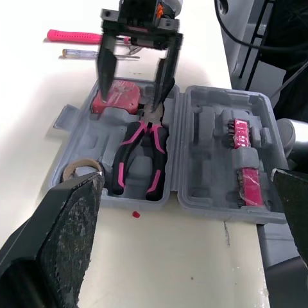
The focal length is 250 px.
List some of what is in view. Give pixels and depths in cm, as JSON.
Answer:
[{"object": "red tape measure", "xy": [116, 97], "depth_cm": 32.7}, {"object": "pliers", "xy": [160, 159], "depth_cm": 26.6}]

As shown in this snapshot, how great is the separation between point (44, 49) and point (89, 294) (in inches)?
15.75

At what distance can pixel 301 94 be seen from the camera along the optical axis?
0.85 metres

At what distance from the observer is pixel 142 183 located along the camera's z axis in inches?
10.12

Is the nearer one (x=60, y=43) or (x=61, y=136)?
(x=61, y=136)

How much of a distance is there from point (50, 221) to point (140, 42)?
0.790 feet

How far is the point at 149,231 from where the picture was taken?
0.23 metres

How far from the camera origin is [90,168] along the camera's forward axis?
0.843ft

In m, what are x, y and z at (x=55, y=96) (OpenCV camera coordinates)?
(-0.135, -0.080, 0.353)

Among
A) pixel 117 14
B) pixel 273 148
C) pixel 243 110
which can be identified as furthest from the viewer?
pixel 243 110

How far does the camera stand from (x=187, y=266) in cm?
21.4

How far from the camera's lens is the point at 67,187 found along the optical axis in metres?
0.08

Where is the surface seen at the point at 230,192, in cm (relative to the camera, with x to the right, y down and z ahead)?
(7.8, 3.9, 25.1)

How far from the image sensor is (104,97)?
11.20 inches

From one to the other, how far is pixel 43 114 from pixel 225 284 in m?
0.28

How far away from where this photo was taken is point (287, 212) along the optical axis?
90 mm

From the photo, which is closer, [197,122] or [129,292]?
[129,292]

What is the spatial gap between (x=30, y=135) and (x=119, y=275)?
192 mm
